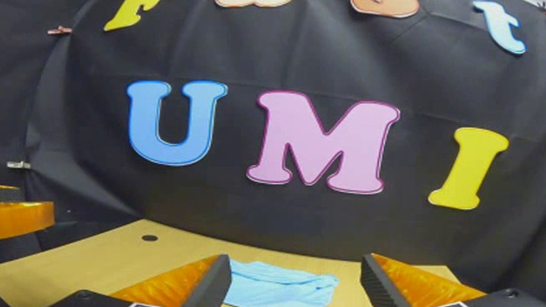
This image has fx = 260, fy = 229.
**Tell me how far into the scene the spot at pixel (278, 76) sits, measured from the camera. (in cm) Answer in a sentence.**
The spot at pixel (278, 76) has a depth from the camera of 64.5 centimetres.

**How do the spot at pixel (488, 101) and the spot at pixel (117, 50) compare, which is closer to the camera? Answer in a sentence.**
In the depth comparison of the spot at pixel (488, 101) and the spot at pixel (117, 50), the closer one is the spot at pixel (488, 101).

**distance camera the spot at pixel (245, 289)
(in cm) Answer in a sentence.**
In this image, the depth of the spot at pixel (245, 289) is roughly 59.7 centimetres.

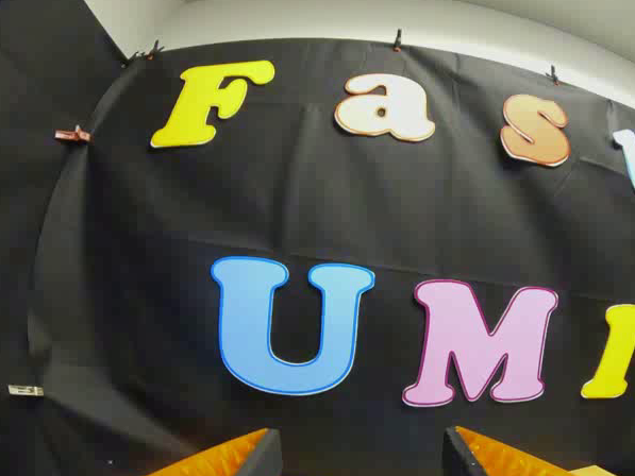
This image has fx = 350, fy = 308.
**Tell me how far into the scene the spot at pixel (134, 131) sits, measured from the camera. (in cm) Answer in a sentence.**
The spot at pixel (134, 131) has a depth from the camera of 78.9 centimetres.

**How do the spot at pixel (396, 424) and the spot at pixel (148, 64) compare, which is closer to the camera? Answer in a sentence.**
In the depth comparison of the spot at pixel (396, 424) and the spot at pixel (148, 64), the closer one is the spot at pixel (396, 424).

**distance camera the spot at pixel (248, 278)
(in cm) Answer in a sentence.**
In this image, the depth of the spot at pixel (248, 278) is roughly 67.2 centimetres.

